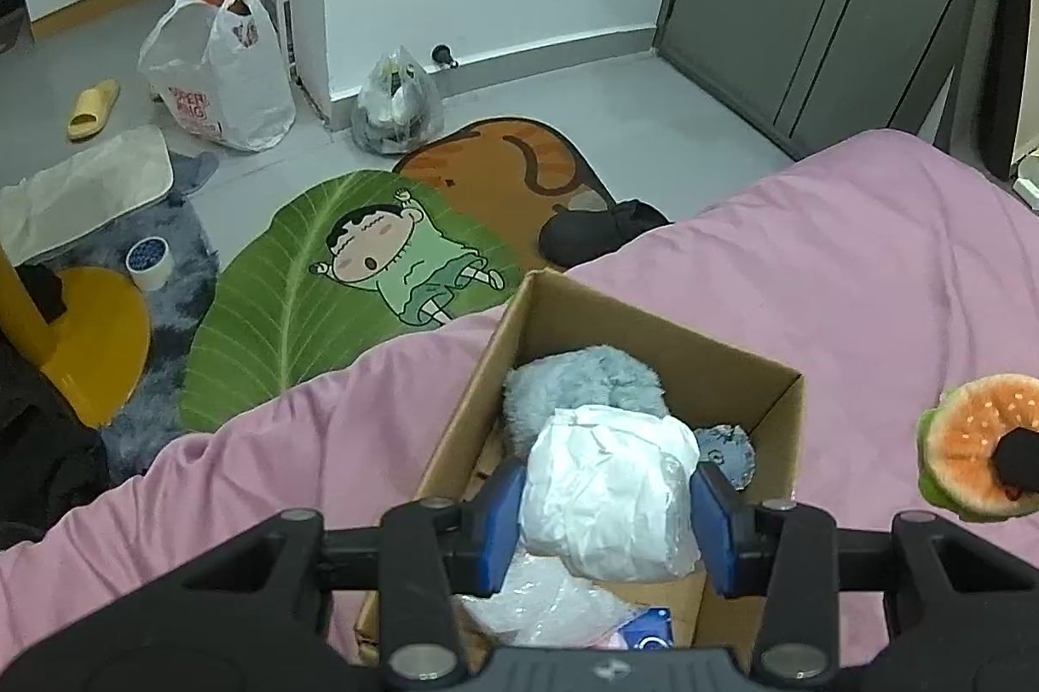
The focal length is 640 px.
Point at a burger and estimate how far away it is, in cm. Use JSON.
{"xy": [985, 444], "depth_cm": 17.9}
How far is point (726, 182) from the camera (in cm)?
132.3
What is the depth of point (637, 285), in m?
0.446
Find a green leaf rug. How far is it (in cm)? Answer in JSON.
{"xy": [343, 283], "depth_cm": 95.9}
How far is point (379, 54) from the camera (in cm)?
115.7
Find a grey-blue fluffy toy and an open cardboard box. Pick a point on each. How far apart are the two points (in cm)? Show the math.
Grey-blue fluffy toy: at (584, 385), depth ≈ 30.8 cm
Open cardboard box: at (780, 440), depth ≈ 30.1 cm
Gap across the image ≈ 10.0 cm
Depth gap = 30.8 - 30.1 = 0.7 cm
Straight-line distance = √(gap across the image² + depth gap²) = √(10.0² + 0.7²) = 10.0 cm
